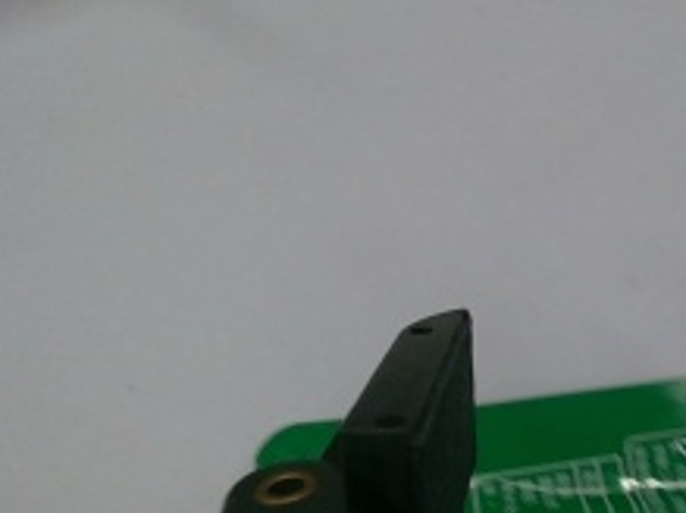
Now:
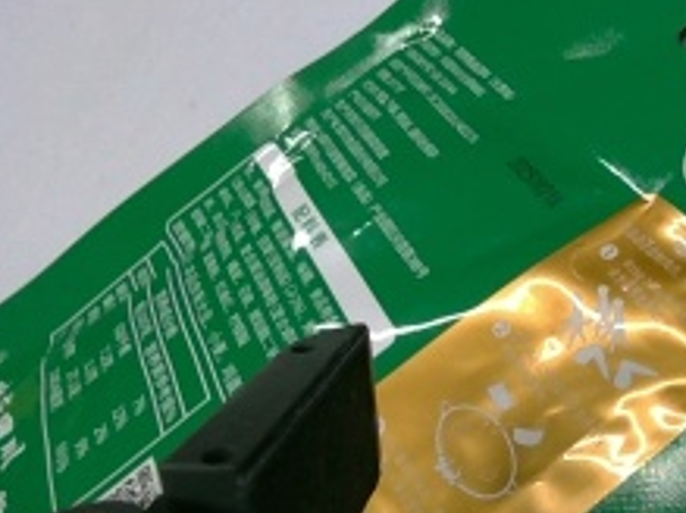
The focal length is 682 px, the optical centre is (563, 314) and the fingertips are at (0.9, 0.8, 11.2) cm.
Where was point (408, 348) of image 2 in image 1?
out of view
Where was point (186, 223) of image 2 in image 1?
[650, 455]
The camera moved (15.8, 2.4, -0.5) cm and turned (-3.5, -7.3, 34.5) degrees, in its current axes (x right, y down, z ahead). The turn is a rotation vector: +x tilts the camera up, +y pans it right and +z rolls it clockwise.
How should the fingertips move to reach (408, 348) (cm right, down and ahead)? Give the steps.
Same point in image 1: out of view, so can't triangulate
Estimated depth ~ 13.1 cm
Right of the camera = (x - centre x) * depth / focal length = (408 - 563) * 13.1 / 682 = -3.0 cm
Down from the camera = (y - centre y) * depth / focal length = (348 - 314) * 13.1 / 682 = 0.7 cm
Offset = (right, down, depth) - fingertips = (-3.0, 0.7, 13.1) - (0.9, 0.8, 11.2) = (-3.9, -0.1, 1.9) cm
Is that point where the fingertips would close? no
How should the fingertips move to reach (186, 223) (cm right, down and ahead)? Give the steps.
Same point in image 1: (650, 455)
Lens distortion: small
Corrected for the turn = (650, 455) rotated by (3.5, 7.3, -34.5) degrees = (789, 317)
Parallax in x = 789 - 186 = 603 px
Pixels from centre = 789 - 563 = 226 px
Depth = (focal length * move right - pixels from centre * move ahead) / parallax = (682 * 15.8 - 226 * (-0.5)) / 603 = (10775.6 - (-113)) / 603 = 10888.6 / 603 = 18.1 cm
Right of the camera = (x - centre x) * depth / focal length = (186 - 563) * 18.1 / 682 = -10.0 cm
Down from the camera = (y - centre y) * depth / focal length = (223 - 314) * 18.1 / 682 = -2.4 cm
Offset = (right, down, depth) - fingertips = (-10.0, -2.4, 18.1) - (0.9, 0.8, 11.2) = (-10.9, -3.2, 6.9) cm
Is that point where the fingertips would close? no
